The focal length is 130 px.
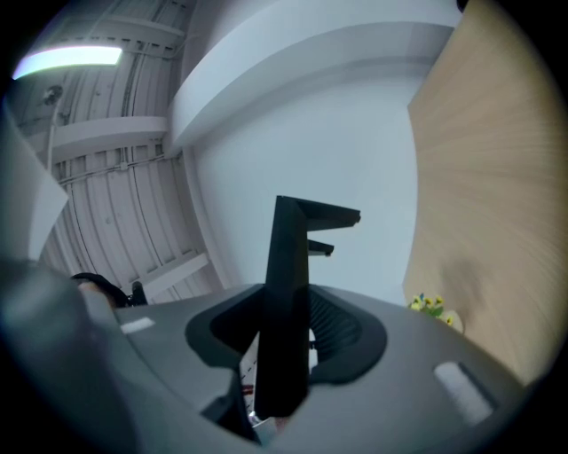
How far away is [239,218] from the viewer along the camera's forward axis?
1119 mm

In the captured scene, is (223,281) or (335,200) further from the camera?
(223,281)

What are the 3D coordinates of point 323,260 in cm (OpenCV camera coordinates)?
(24.7, 24.8, 86.3)

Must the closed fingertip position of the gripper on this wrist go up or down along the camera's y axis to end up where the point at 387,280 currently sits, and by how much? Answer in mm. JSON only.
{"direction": "down", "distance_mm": 309}

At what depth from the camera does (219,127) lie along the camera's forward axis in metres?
0.90

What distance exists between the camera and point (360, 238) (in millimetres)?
702

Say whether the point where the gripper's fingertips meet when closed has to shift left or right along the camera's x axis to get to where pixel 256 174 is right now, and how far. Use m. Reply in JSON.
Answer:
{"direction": "left", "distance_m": 0.206}

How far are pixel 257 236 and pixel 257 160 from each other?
580mm

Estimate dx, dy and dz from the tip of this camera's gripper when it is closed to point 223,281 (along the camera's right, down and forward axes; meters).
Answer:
(-0.790, 0.680, 1.407)

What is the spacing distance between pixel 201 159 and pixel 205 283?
1.64 meters

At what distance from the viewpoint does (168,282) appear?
1.04 metres

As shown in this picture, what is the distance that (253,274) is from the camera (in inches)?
51.25

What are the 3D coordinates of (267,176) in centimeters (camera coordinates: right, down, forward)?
(-12.6, -30.8, 85.5)

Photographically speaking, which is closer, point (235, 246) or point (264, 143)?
point (264, 143)

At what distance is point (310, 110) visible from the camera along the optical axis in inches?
23.13

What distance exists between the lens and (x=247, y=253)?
48.24 inches

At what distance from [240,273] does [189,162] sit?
4.344 ft

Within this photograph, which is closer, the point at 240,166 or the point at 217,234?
the point at 240,166

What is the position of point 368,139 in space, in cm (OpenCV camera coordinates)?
(39.2, -40.0, 51.9)

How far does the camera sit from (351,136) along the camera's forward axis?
55.0 centimetres

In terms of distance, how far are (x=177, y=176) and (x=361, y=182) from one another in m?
1.88

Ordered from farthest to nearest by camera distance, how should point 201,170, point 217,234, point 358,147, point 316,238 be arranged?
1. point 217,234
2. point 201,170
3. point 316,238
4. point 358,147

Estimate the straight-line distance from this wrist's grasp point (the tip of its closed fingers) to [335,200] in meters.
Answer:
0.68

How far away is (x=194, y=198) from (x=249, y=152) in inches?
32.59

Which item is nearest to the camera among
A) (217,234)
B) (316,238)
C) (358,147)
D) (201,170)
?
(358,147)

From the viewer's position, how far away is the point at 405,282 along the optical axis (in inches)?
23.58

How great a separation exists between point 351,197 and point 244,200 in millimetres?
764
